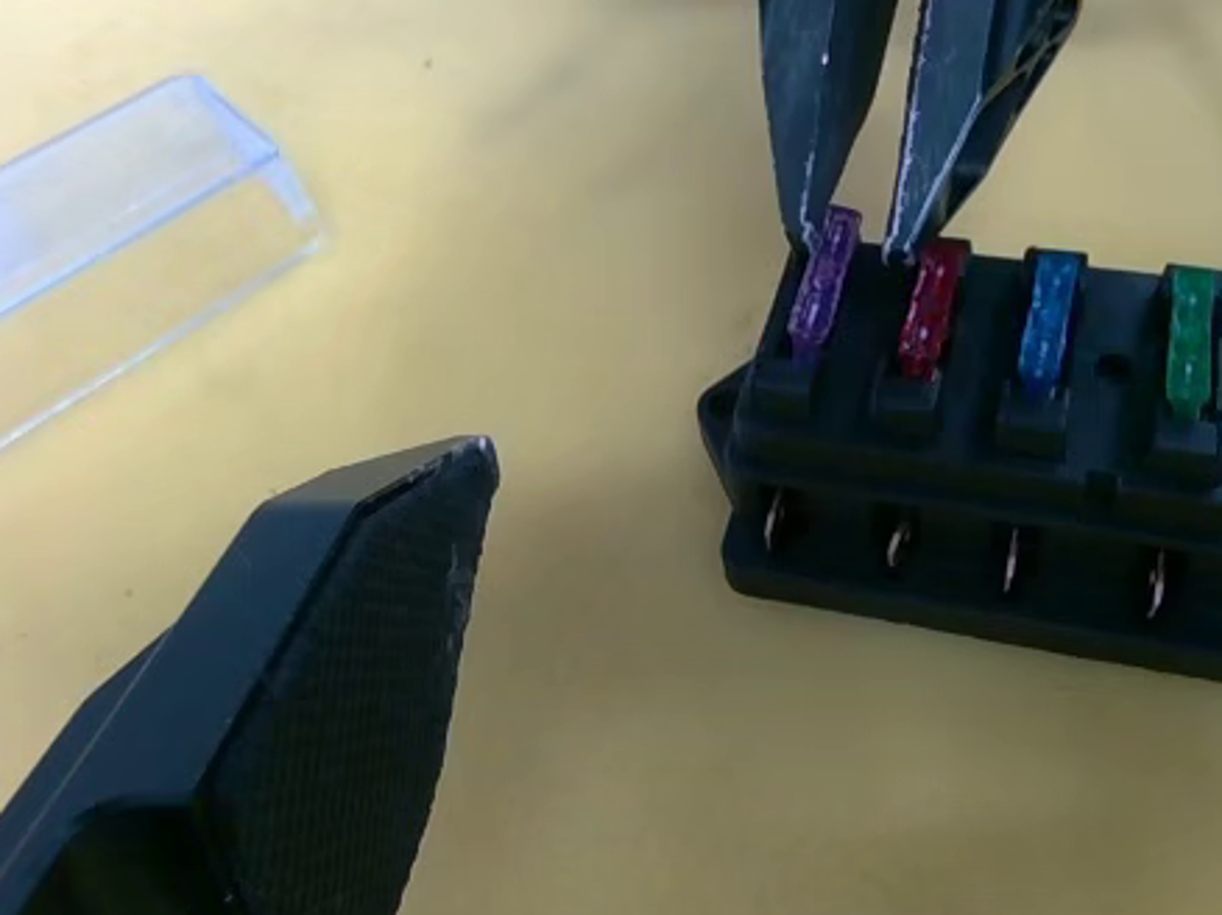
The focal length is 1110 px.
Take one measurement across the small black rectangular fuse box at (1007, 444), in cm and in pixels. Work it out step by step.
Real span ≈ 5.0 cm
Opposite edges: (991, 638), (1022, 263)
Span in pixels = √((1022 - 991)² + (638 - 263)²) = 376 px
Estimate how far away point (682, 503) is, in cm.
16.8
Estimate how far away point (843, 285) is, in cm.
14.7
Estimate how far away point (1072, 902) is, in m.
0.13
